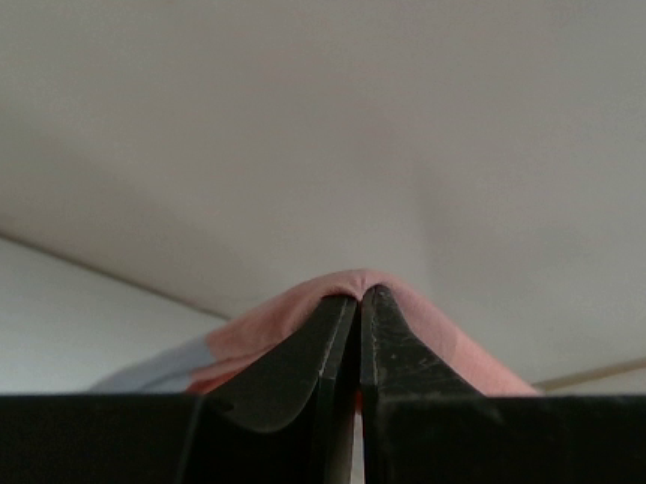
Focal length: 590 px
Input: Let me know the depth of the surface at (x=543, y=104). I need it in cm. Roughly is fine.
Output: 31 cm.
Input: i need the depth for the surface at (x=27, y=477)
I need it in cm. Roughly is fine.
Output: 3 cm.
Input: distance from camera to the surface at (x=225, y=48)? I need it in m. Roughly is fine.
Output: 0.29 m.
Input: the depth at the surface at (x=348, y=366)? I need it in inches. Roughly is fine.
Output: 4 in.
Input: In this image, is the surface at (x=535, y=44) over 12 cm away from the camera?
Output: Yep.
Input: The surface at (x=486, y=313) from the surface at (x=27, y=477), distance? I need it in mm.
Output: 603 mm.
